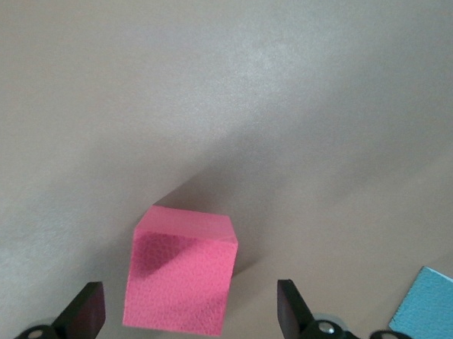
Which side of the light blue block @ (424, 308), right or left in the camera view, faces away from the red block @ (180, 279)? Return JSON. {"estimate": "right"}
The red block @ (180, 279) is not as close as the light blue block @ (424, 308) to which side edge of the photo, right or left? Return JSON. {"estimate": "right"}
